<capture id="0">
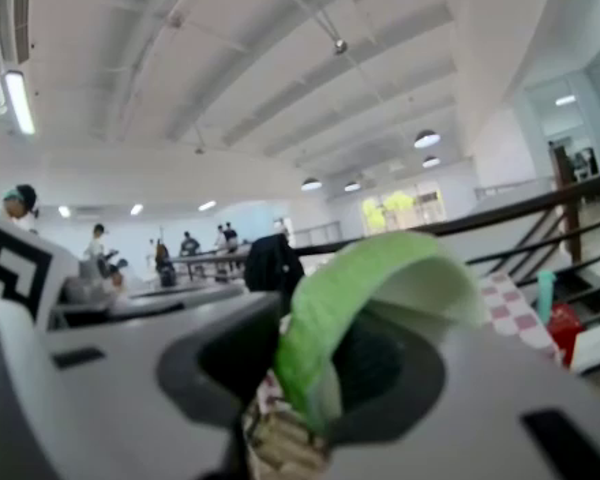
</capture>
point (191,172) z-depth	4.11 metres.
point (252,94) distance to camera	3.07 metres.
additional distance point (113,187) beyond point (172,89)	0.74 metres.
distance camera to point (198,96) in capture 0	2.69 metres.
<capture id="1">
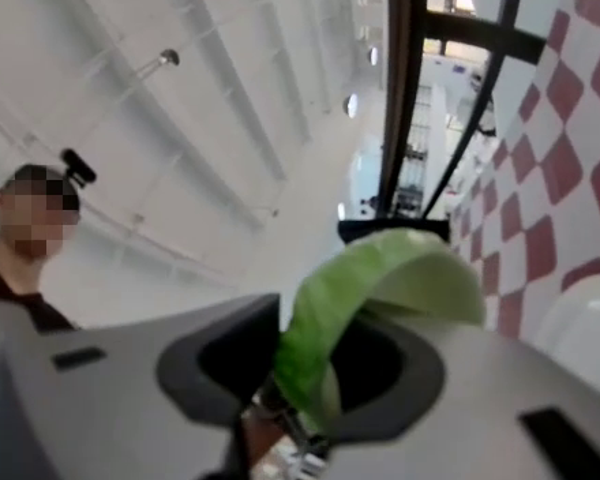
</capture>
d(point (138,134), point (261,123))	2.26 metres.
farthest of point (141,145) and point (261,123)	Point (261,123).
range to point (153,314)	2.77 metres.
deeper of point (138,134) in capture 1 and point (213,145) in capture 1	Point (213,145) in capture 1.
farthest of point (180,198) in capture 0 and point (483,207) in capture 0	Point (180,198) in capture 0.
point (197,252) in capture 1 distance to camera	3.28 metres.
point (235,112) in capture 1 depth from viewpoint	3.07 metres.
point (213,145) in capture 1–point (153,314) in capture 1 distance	2.80 metres.
